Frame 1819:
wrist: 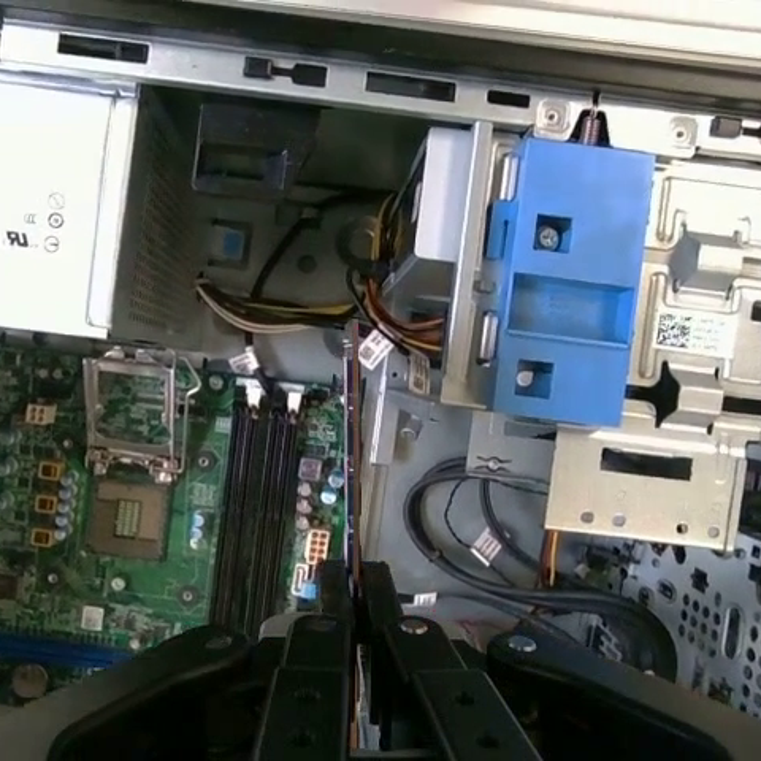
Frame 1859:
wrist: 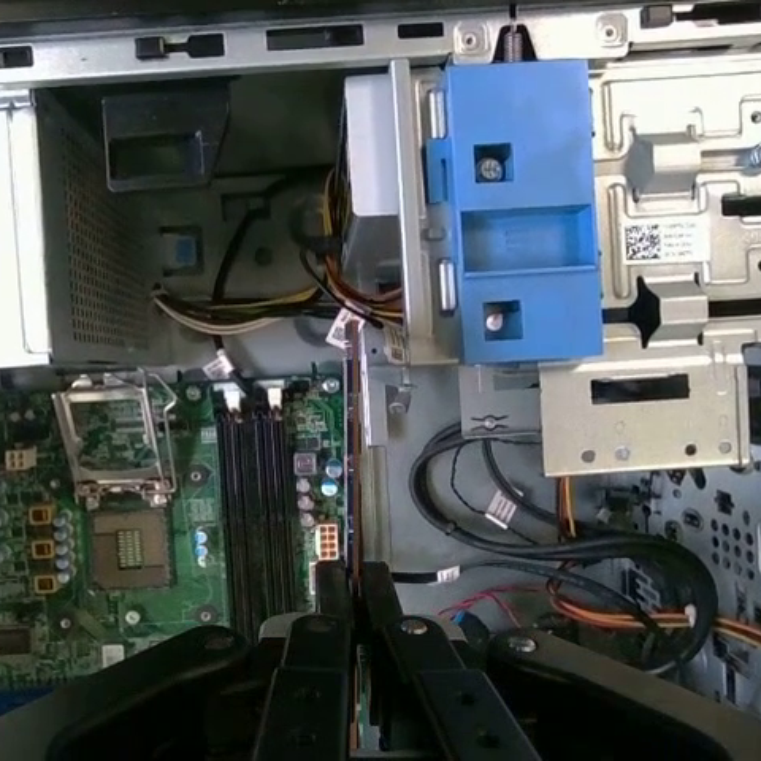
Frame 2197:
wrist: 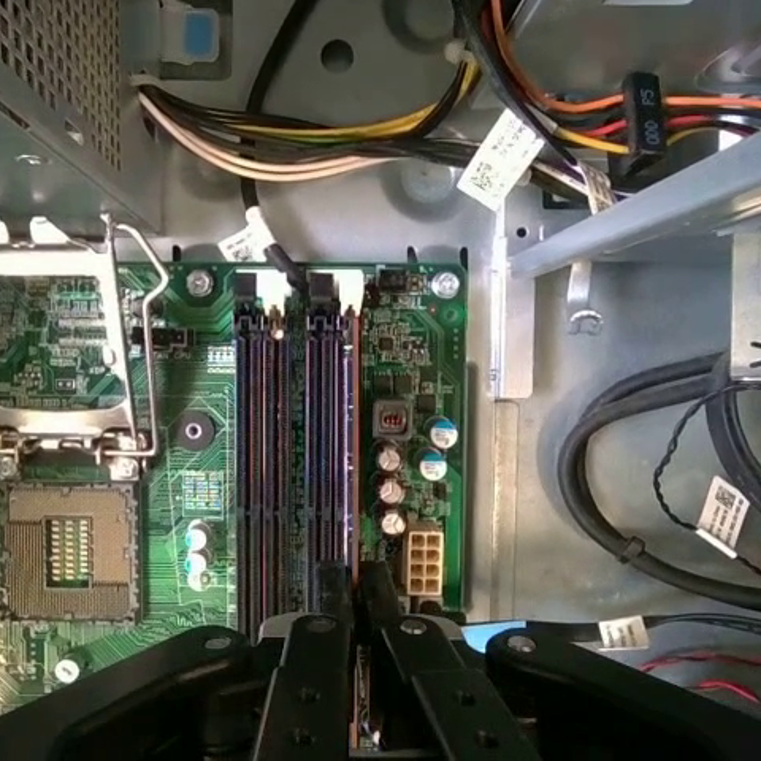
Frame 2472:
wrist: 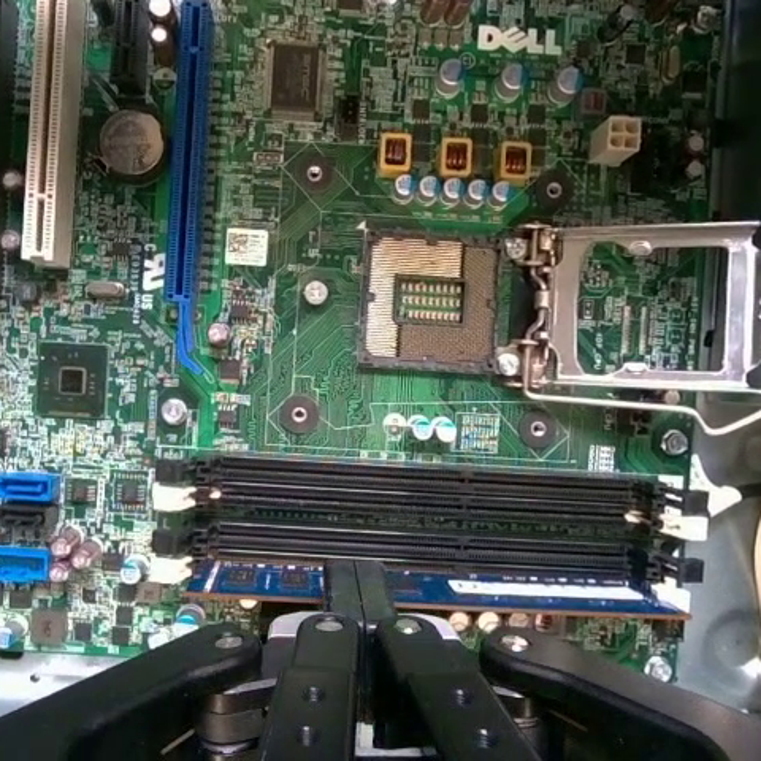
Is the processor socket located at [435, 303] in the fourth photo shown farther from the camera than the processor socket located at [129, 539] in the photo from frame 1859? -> Nope.
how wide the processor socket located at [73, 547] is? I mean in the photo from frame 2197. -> 4.0 centimetres.
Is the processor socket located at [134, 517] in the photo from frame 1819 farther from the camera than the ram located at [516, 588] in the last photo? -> Yep.
